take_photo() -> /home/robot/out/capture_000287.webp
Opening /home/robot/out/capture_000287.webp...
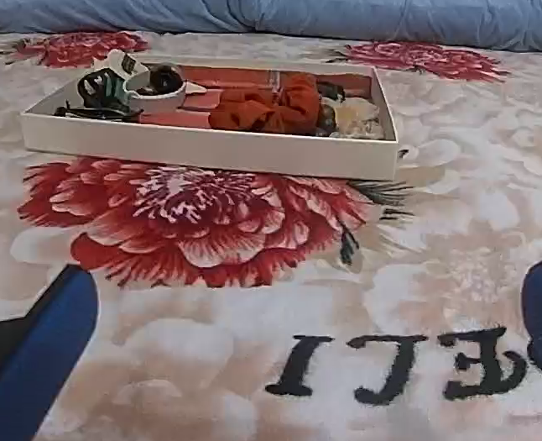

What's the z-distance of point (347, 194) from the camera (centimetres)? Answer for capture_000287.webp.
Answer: I'd estimate 39.0cm.
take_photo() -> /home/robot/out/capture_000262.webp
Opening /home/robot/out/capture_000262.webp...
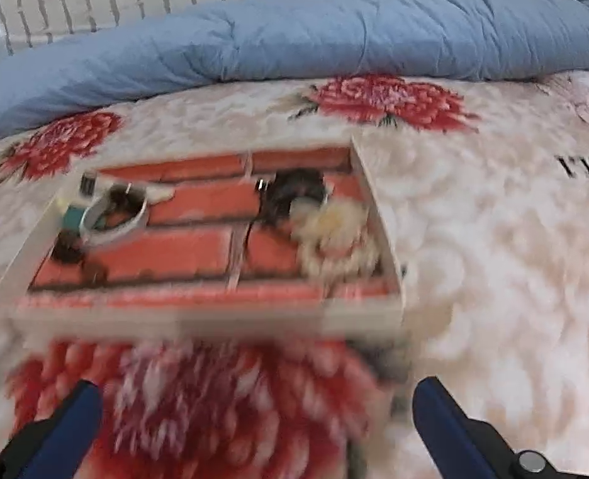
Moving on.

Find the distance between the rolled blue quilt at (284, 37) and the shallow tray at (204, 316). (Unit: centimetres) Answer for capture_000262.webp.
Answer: It comes to 59.5cm.
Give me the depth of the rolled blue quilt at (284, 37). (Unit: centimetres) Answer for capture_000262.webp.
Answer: About 65.4cm from the camera.
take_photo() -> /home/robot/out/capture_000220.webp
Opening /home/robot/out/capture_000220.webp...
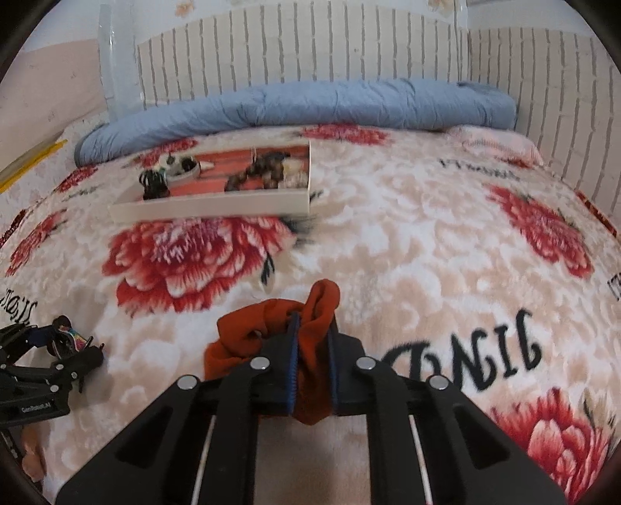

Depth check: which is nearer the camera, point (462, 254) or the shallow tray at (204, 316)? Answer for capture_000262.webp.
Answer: The shallow tray at (204, 316), I think.
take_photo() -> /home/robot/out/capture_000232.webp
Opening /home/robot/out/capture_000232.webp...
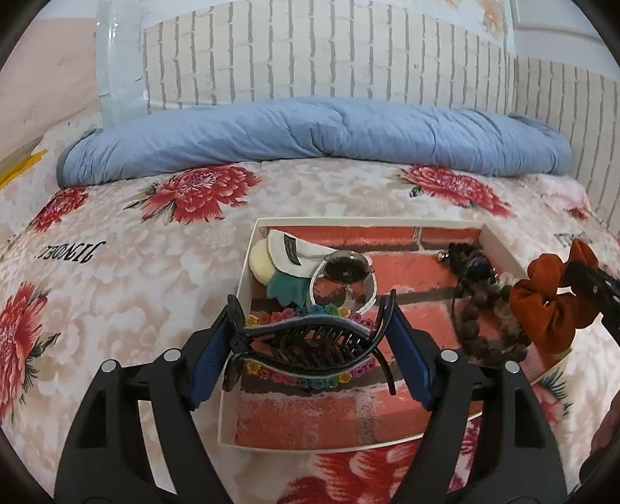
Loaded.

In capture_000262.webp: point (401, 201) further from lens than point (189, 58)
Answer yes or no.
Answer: no
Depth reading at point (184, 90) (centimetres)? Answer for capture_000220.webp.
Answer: Somewhere near 91.9cm.
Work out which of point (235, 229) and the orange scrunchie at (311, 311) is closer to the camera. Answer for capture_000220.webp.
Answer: The orange scrunchie at (311, 311), by the look of it.
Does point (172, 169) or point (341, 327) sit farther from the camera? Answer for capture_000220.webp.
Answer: Looks like point (172, 169).
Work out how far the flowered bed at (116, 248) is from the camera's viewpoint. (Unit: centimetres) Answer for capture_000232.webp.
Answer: Depth: 28.3cm.
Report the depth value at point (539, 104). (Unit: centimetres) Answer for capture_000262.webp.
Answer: Around 60.1cm.
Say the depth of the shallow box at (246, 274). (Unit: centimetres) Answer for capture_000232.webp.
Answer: Close to 21.4cm.
